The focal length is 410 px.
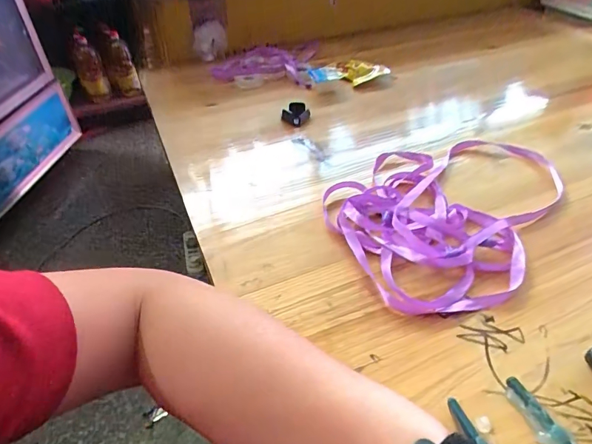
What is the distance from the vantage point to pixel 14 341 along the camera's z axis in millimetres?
204

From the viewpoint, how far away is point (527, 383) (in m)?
0.293

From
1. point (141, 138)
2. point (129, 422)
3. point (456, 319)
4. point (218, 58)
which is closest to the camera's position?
point (456, 319)

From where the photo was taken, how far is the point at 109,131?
2032 millimetres

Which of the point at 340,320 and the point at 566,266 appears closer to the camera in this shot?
the point at 340,320

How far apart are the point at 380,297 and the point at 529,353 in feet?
0.363

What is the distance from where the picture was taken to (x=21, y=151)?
65.85 inches

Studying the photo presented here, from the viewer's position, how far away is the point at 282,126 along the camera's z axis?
552 millimetres

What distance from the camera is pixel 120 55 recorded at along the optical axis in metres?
2.158

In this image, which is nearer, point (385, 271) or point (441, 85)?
point (385, 271)

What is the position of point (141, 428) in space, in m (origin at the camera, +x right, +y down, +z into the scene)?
(-0.369, 0.492, 0.965)

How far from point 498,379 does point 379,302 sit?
0.316 ft

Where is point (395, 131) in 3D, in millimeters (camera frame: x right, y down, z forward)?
(139, -127, 585)

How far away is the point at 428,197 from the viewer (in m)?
0.443

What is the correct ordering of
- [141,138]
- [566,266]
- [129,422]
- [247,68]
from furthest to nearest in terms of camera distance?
[141,138]
[129,422]
[247,68]
[566,266]

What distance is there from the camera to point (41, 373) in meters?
0.204

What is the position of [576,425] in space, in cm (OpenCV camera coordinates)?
(17.7, 12.9, 27.1)

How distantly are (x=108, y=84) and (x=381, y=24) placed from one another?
1994mm

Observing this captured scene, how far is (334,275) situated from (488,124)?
1.157 feet

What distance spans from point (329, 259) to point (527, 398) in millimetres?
179

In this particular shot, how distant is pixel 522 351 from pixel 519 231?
0.129 metres

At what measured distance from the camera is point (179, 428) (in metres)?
0.978
